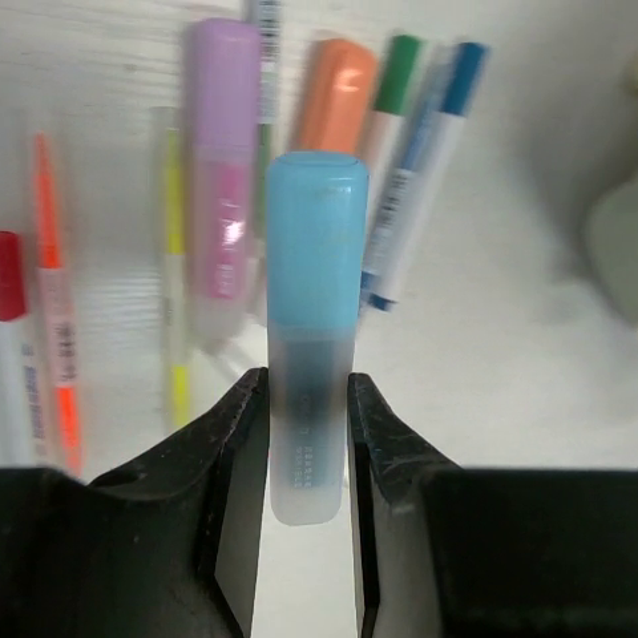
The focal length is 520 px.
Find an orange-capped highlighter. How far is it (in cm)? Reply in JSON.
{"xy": [343, 73], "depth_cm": 19.6}
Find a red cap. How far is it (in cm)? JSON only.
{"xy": [0, 245], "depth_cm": 17.8}
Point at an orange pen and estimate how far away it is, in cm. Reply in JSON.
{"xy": [53, 279], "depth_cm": 19.1}
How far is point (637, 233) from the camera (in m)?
0.215
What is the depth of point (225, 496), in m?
0.081
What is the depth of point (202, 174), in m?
0.192
